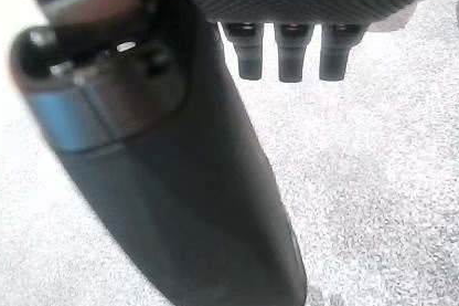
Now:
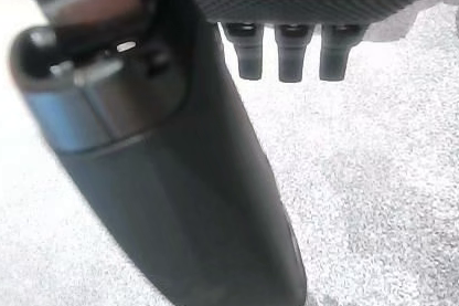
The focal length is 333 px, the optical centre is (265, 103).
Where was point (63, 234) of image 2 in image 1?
[38, 228]
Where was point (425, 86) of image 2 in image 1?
[425, 77]
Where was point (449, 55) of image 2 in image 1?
[450, 46]
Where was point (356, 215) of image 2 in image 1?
[352, 209]
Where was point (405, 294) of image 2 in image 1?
[403, 291]
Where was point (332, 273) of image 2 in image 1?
[326, 269]
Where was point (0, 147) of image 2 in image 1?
out of view
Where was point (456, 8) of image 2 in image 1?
out of view
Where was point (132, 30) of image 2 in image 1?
on the gripper
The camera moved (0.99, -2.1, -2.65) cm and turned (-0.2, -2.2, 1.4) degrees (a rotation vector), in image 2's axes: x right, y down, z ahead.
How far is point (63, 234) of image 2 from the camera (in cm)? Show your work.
In image 1: (38, 228)
Lens distortion: small
Without the rotation = (38, 228) rotated by (0.2, 2.2, -1.4) degrees = (60, 229)
Parallax in y = 229 − 234 = -5 px, too small to triangulate
Estimated depth ≈ 67.6 cm
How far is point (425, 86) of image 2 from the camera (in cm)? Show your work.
In image 1: (425, 77)
Lens distortion: small
Without the rotation = (425, 77) rotated by (0.2, 2.2, -1.4) degrees = (440, 71)
Parallax in x = 440 − 425 = 15 px
Pixels from centre = 440 − 265 = 175 px
Depth = (focal length × move right − pixels from centre × move ahead) / parallax = (333 × 0.99 − 175 × (-2.65)) / 15 = (329.67 − (-463.75)) / 15 = 793.42 / 15 = 52.9 cm
